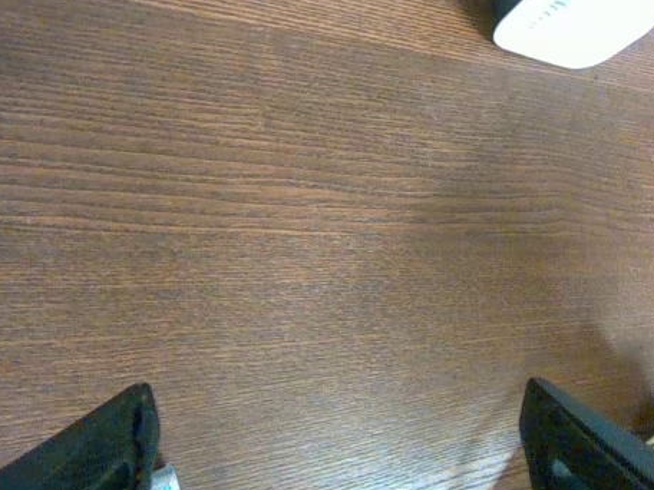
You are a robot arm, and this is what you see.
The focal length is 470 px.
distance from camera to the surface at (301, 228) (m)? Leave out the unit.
0.234

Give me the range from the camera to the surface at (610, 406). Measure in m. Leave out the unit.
0.299

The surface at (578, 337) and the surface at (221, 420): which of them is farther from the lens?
surface at (578, 337)

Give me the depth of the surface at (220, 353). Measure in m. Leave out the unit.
0.215

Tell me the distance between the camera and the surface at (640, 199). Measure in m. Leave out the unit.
0.325

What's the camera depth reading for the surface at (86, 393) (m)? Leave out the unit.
0.195

